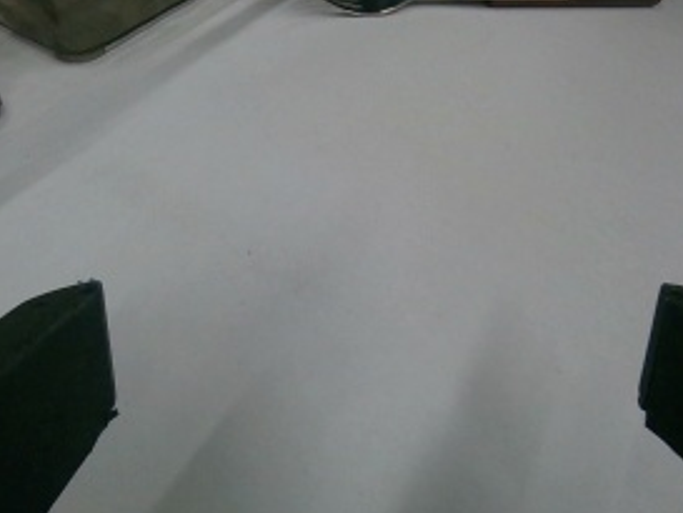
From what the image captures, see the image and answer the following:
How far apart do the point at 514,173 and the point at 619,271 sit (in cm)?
4.8

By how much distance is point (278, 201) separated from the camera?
0.17m

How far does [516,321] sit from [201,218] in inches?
3.77

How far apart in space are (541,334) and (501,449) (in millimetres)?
37

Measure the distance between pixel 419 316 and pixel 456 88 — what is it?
113 mm

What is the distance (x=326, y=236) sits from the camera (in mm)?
163

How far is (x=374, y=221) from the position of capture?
0.556 feet

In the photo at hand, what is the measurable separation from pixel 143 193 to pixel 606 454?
0.476 ft

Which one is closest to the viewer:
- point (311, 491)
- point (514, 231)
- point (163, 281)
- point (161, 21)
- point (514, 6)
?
point (311, 491)

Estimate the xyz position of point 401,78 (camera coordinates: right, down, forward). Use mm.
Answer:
(24, -72, 221)

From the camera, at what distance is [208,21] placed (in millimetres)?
229

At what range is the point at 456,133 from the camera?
0.20m

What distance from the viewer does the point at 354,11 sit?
0.25 meters

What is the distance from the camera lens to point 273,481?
0.385ft

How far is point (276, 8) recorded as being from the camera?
0.24 meters

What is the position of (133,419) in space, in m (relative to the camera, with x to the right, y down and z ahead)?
(-0.047, 0.037, 0.121)

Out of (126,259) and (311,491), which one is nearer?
(311,491)

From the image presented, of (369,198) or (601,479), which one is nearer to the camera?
(601,479)

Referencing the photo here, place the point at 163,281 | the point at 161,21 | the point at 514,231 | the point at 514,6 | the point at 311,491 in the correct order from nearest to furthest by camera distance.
the point at 311,491 → the point at 163,281 → the point at 514,231 → the point at 161,21 → the point at 514,6

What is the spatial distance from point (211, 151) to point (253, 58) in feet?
0.19

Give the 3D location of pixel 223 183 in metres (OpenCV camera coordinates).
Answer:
(-0.037, -0.023, 0.171)

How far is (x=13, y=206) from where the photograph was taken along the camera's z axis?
15.5cm

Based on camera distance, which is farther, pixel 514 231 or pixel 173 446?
pixel 514 231
